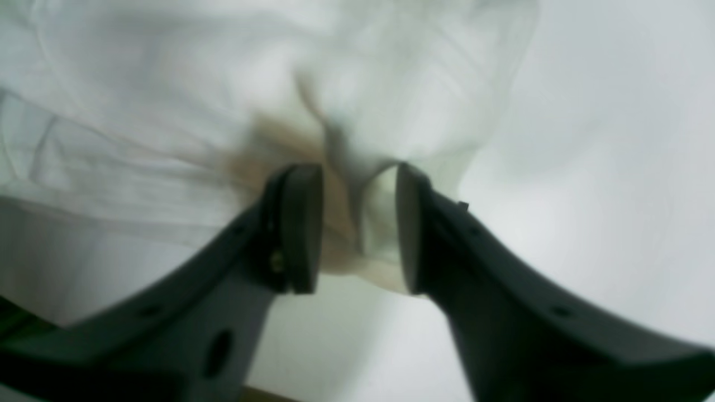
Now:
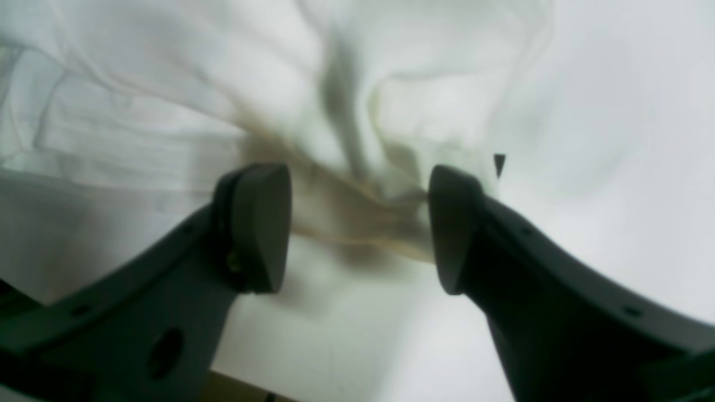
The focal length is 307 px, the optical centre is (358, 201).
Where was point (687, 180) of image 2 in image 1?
[588, 179]
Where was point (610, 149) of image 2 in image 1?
[524, 152]
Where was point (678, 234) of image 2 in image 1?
[582, 225]
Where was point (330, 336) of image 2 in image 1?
[280, 323]
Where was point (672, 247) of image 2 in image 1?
[577, 237]
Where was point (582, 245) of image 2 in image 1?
[502, 236]
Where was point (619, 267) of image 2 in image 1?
[533, 255]
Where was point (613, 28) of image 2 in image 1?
[525, 46]
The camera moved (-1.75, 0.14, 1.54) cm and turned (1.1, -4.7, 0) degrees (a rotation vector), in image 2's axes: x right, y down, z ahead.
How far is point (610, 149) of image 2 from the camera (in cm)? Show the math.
In image 1: (524, 152)
Lens distortion: small
With the camera's turn undone = (524, 152) rotated by (-1.1, 4.7, 0) degrees = (558, 156)
Shift in x = 558 - 610 = -52 px
Pixels from centre = 558 - 358 = 200 px
Depth = (focal length * move right - pixels from centre * move ahead) / shift = (307 * (-1.75) - 200 * 1.54) / (-52) = (-537.25 - 308) / (-52) = -845.25 / (-52) = 16.3 cm
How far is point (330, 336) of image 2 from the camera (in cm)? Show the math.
In image 1: (280, 323)
Lens distortion: small
With the camera's turn undone = (280, 323) rotated by (-1.1, 4.7, 0) degrees = (306, 328)
Shift in x = 306 - 330 = -24 px
Pixels from centre = 306 - 358 = -52 px
Depth = (focal length * move right - pixels from centre * move ahead) / shift = (307 * (-1.75) - (-52) * 1.54) / (-24) = (-537.25 - (-80.08)) / (-24) = -457.17 / (-24) = 19.0 cm
